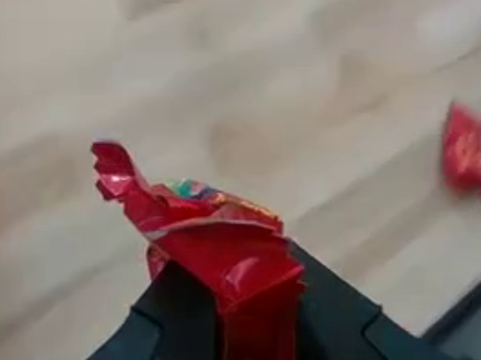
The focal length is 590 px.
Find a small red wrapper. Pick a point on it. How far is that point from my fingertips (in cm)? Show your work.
Where the fingertips would meet: at (240, 264), depth ≈ 11.0 cm
Small red wrapper: at (474, 140), depth ≈ 50.7 cm
Forward = object depth − fingertip depth = 50.7 − 11.0 = 39.7 cm
Right of the fingertips ≈ 24.0 cm
Down from the fingertips ≈ -3.7 cm
Distance = √(forward² + right² + down²) = √(39.7² + 24.0² + (-3.7)²) = 46.5 cm
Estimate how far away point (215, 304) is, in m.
0.079
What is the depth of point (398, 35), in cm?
49.4
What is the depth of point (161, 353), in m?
0.064
